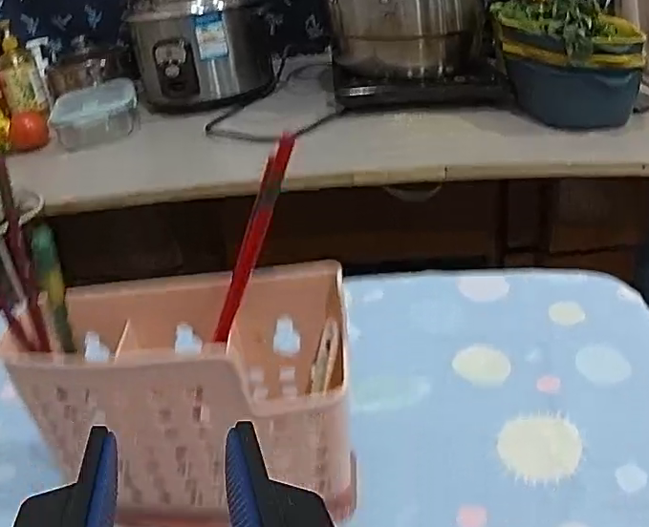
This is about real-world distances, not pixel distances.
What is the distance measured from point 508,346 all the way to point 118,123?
72.9 cm

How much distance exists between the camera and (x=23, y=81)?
3.427 ft

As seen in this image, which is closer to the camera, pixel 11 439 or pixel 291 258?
pixel 11 439

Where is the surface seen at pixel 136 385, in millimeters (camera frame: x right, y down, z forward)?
(-92, 60, 278)

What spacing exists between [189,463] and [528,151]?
0.616 meters

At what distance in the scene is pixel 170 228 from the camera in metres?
0.895

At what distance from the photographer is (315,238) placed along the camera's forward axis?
874 millimetres

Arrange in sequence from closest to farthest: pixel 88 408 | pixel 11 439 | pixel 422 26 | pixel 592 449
pixel 88 408, pixel 592 449, pixel 11 439, pixel 422 26

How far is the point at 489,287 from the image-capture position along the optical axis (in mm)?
543

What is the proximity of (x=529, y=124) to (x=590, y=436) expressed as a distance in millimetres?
573

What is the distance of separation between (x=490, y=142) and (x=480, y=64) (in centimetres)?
21.0

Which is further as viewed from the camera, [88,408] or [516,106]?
[516,106]

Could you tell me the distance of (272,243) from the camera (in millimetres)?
881

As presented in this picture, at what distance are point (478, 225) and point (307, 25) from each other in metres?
0.618

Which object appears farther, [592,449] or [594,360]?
[594,360]

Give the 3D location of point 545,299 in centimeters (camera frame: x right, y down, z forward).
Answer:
(20.6, 2.9, 52.1)

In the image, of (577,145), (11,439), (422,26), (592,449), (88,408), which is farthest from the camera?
(422,26)

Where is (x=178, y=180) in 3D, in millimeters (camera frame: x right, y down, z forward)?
(-186, -108, 747)

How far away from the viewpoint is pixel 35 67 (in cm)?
105.4

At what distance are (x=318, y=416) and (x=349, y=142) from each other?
1.850ft

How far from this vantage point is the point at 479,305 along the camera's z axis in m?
0.521

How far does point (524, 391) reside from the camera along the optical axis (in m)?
0.423

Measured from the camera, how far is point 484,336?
48.3 cm
